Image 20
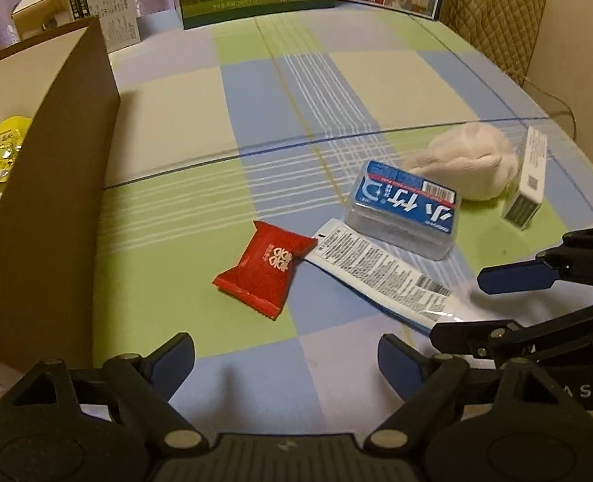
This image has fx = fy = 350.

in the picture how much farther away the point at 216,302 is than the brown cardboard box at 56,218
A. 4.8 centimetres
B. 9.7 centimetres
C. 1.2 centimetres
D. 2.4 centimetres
A
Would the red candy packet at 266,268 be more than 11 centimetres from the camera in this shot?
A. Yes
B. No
A
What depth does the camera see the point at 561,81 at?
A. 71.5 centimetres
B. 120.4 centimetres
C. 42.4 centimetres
A
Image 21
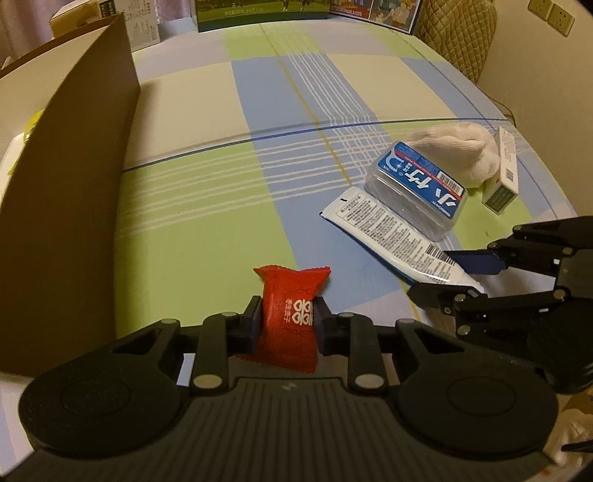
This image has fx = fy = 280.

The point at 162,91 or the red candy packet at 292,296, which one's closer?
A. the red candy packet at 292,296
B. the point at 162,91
A
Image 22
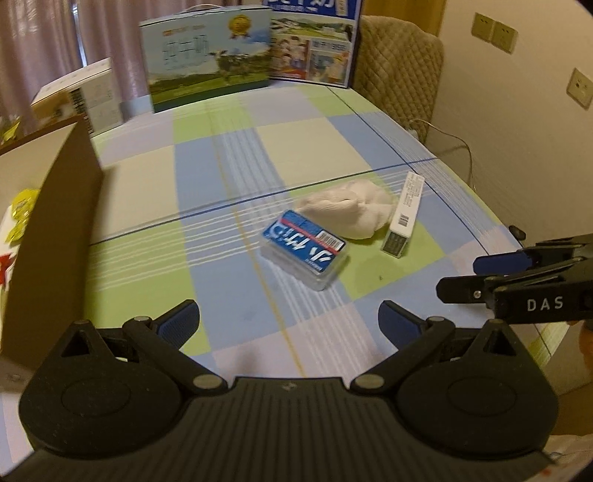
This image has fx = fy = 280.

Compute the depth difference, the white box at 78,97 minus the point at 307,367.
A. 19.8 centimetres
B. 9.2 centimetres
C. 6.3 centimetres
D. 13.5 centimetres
D
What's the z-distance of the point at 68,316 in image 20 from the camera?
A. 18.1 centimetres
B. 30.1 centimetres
A
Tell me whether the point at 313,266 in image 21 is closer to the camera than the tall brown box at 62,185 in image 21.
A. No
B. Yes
A
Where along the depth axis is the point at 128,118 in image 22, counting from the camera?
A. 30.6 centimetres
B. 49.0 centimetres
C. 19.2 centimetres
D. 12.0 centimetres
B
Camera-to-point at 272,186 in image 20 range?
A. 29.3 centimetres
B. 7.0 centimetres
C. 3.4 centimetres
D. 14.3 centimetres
A
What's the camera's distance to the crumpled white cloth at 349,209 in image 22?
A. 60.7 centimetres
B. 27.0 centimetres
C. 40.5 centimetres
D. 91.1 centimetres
B
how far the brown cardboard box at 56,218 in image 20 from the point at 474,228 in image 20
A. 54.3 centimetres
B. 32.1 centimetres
B
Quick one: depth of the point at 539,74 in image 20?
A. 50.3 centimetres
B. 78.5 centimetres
B
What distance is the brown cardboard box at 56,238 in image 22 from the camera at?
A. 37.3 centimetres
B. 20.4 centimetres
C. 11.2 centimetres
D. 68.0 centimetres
B
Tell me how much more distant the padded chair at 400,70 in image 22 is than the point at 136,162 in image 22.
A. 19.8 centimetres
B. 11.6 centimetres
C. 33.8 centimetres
C
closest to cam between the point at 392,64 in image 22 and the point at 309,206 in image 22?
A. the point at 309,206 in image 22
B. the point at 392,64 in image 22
A
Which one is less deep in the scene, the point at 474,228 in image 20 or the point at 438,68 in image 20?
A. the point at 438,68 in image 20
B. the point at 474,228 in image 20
B
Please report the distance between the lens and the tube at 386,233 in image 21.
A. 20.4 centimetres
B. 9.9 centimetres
A
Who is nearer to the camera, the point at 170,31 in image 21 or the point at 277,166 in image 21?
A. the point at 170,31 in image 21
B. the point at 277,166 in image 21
B
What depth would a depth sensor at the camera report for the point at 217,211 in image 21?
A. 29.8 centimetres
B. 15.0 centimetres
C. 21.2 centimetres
C
